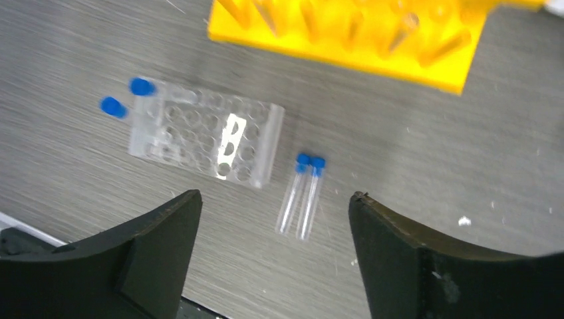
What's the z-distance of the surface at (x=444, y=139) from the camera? Depth: 25.4 centimeters.
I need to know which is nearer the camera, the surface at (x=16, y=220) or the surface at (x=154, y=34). The surface at (x=154, y=34) is in front.
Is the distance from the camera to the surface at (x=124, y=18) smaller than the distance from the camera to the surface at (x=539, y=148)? No
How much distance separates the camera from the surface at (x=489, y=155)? Its depth is about 24.9 centimeters.
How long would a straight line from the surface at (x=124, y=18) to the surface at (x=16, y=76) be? I get 15.3 centimeters.
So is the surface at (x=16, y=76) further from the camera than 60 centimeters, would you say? No
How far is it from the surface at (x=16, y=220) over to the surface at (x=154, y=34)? Roughly 28.7 centimeters.
